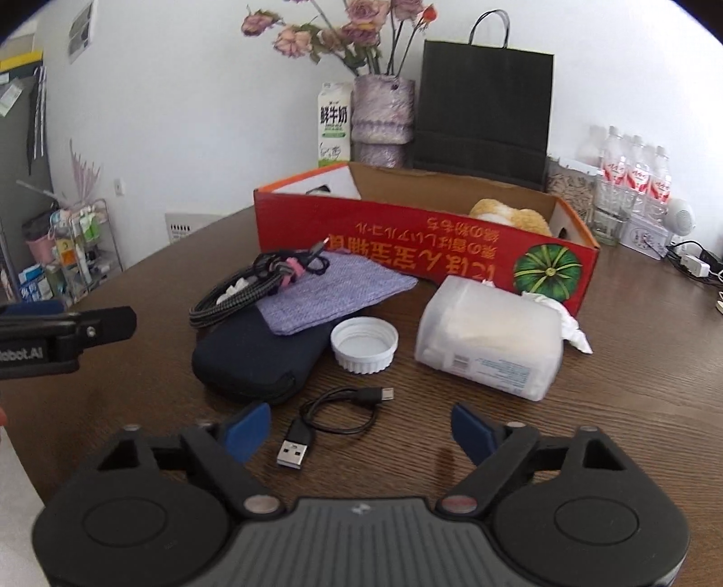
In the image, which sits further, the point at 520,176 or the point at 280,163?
the point at 280,163

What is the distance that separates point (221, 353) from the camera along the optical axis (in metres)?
0.181

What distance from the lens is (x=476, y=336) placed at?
179 millimetres

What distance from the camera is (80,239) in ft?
3.653

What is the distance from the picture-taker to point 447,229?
25.8cm

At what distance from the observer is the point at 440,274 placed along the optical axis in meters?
0.286

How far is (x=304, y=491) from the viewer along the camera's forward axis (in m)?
0.140

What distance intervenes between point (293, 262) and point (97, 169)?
177.7cm

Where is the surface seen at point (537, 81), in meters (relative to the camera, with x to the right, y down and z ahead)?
(0.309, -0.430, 0.412)

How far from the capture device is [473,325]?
0.599 ft

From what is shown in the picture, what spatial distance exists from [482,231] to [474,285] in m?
0.066

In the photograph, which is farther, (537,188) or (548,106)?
(537,188)

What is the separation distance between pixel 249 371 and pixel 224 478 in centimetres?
11.3

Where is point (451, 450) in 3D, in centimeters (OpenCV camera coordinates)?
(4.5, 6.3, 16.0)

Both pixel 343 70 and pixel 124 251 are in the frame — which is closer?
pixel 343 70

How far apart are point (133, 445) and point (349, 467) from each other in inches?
4.10

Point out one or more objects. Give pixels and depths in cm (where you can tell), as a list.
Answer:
- short black USB cable (336, 417)
- purple cloth (334, 291): 20.7 cm
- white plastic jar (490, 337): 17.7 cm
- white ribbed cap (363, 344): 20.8 cm
- red cardboard box (424, 252): 27.9 cm
- dark zip case (253, 361): 17.6 cm

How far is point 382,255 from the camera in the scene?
296 mm
